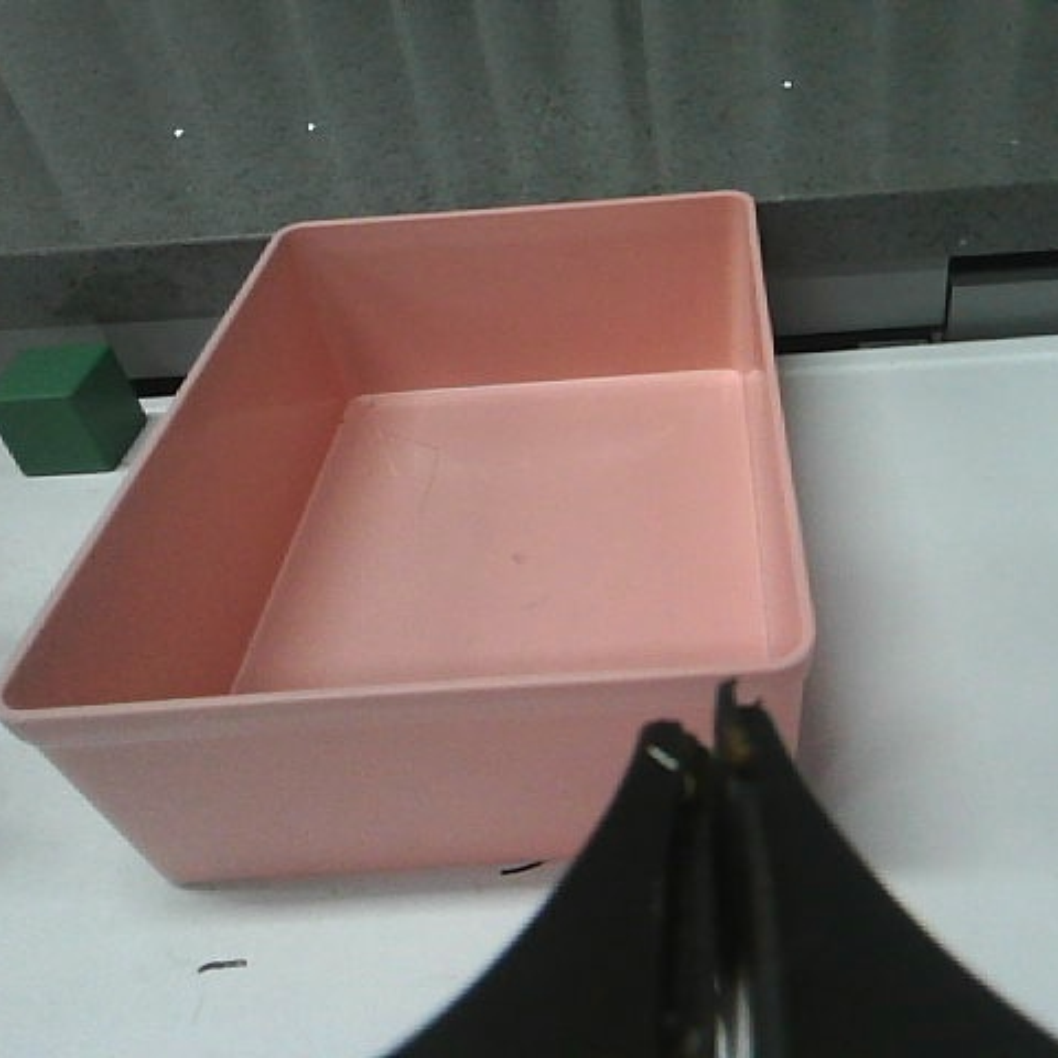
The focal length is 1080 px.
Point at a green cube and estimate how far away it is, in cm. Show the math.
Location: (67, 413)
Opposite edges: (61, 348), (73, 473)
Size in the image = sqrt((73 - 61)^2 + (473 - 348)^2) = 126 px
Actual size: about 6.5 cm
Distance from the camera = focal length * actual size / size in the image = 1080 * 6.5 / 126 = 55.7 cm
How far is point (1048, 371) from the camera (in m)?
0.577
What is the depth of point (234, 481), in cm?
45.9
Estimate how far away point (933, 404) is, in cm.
56.1
